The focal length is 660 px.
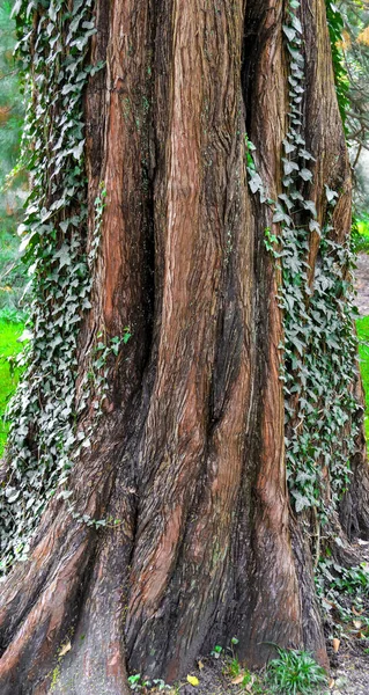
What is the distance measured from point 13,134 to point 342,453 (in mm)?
7673

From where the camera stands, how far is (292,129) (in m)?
3.30

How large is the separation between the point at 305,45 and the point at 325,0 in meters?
0.64

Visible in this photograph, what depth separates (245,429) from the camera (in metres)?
3.03

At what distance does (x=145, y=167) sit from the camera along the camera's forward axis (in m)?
3.02

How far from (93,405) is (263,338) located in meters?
0.86

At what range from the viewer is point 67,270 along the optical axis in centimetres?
330

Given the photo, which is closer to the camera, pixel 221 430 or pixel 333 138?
pixel 221 430

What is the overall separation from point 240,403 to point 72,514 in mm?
918

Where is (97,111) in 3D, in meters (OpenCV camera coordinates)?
(-0.41, -1.11, 3.10)

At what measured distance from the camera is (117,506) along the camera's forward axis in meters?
3.02

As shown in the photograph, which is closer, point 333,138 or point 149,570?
point 149,570

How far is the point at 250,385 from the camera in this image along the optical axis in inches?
118

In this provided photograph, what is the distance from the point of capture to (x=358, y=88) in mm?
8391

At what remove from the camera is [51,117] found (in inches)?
129

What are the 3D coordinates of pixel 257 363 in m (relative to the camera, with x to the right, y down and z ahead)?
(0.34, 0.07, 3.08)

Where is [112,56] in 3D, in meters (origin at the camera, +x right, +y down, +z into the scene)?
(-0.32, -1.29, 2.90)

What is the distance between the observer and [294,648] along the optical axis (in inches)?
119

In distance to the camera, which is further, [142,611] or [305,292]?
[305,292]

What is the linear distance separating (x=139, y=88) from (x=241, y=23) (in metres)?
0.52

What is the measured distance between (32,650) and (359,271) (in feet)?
35.5
